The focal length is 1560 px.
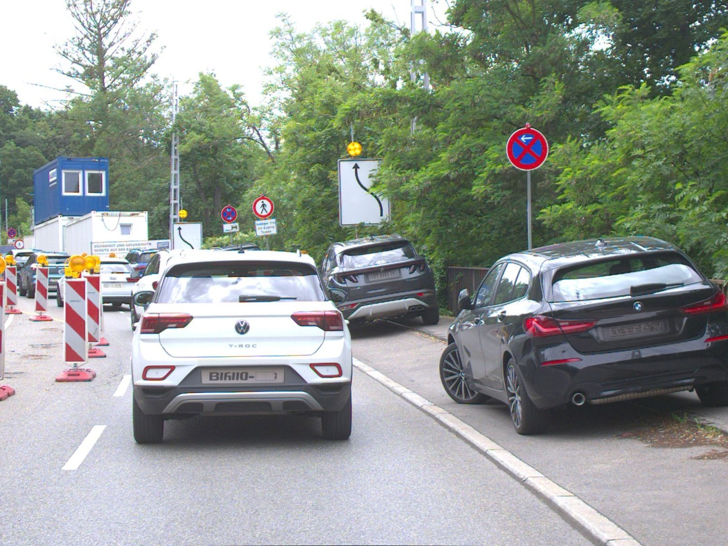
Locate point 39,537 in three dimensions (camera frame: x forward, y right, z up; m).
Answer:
(8.41, -1.75, -1.42)

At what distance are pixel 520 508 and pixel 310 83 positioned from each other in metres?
43.0

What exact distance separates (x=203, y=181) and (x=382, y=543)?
6865 centimetres

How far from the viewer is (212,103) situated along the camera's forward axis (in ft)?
223

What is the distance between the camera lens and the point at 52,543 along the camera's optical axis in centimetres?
823

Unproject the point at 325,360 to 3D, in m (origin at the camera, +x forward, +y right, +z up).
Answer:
(11.67, -0.29, -0.65)

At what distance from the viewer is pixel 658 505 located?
895cm

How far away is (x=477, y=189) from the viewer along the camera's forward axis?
29.9m

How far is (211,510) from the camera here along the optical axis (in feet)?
30.9

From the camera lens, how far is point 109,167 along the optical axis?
74.9 m

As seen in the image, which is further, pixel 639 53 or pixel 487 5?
pixel 639 53

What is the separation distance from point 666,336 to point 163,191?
210ft

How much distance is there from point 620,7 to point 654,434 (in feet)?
51.9

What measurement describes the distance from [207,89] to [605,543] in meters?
60.8

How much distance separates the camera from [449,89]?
33.4m

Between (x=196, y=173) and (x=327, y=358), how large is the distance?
6530 centimetres

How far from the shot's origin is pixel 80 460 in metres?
12.0

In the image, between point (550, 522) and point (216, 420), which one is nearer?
point (550, 522)

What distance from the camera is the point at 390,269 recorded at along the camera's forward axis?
26.1 metres

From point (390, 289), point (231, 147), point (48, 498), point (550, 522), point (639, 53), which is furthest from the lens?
point (231, 147)

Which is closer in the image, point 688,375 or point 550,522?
point 550,522

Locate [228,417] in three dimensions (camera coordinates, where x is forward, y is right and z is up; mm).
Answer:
(11562, -1004, -1060)

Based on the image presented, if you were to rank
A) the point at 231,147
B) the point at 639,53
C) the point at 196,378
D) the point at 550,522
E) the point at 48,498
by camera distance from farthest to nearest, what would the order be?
the point at 231,147 > the point at 639,53 > the point at 196,378 > the point at 48,498 > the point at 550,522
